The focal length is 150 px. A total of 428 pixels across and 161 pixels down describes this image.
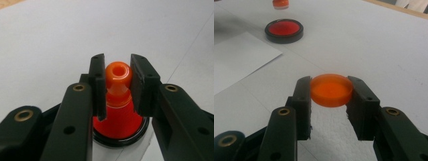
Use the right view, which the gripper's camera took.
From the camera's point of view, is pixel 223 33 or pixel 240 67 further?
pixel 223 33

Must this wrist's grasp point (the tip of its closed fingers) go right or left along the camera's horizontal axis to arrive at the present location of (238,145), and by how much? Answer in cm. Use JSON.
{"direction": "left", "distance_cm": 3.6}

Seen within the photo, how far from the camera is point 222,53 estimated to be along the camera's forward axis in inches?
8.67

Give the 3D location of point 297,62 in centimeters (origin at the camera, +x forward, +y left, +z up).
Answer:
(21.5, 3.5, 2.7)

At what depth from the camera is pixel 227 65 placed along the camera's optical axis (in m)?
0.201

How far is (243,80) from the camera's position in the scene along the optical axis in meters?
0.184

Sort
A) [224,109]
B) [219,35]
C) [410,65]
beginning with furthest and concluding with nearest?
[219,35], [410,65], [224,109]

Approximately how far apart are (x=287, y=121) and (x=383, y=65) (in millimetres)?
194

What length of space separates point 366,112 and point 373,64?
0.160m

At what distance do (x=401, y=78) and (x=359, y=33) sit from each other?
0.121 metres

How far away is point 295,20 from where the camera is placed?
1.007ft

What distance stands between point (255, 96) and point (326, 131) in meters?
0.092

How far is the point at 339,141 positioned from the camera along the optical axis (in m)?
0.139

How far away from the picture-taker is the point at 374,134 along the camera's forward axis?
7.7 cm

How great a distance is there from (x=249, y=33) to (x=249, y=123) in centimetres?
18.7

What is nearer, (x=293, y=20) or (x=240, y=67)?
(x=240, y=67)

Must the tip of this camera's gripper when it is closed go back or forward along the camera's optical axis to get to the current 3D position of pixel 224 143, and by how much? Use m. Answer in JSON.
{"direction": "back", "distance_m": 0.059}

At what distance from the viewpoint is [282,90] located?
0.582ft

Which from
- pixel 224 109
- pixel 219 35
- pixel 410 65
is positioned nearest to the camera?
pixel 224 109

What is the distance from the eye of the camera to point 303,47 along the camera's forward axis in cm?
24.0

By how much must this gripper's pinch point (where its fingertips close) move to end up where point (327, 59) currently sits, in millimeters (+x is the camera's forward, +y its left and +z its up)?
(110, -6, 41)

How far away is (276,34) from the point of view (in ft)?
0.798

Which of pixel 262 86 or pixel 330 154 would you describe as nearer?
pixel 330 154

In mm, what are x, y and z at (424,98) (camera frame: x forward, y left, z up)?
(180, -126, -22)

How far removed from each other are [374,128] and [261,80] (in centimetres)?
15.5

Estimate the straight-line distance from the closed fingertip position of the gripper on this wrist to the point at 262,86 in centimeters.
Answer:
10.3

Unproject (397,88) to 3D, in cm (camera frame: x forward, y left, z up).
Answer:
(18.9, -9.8, -1.0)
